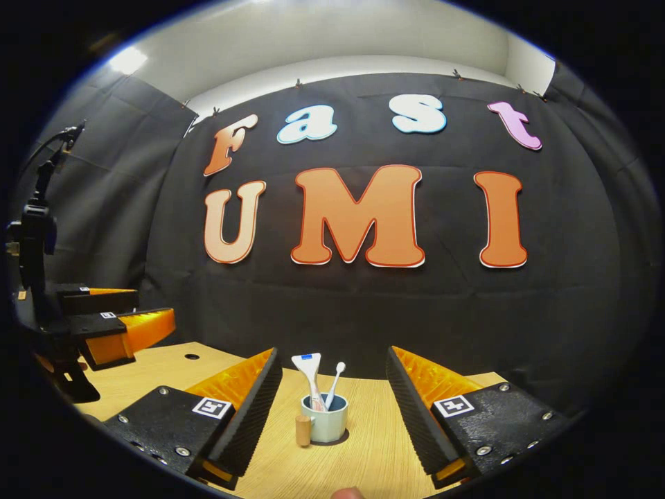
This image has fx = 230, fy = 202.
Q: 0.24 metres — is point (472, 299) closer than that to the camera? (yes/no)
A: no
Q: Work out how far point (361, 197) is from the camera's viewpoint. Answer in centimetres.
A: 57.3 centimetres
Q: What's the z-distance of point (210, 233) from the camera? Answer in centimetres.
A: 75.4 centimetres
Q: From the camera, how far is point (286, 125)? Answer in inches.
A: 28.7 inches
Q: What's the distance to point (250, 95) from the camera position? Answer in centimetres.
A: 88.9 centimetres
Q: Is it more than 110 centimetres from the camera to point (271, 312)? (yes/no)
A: no
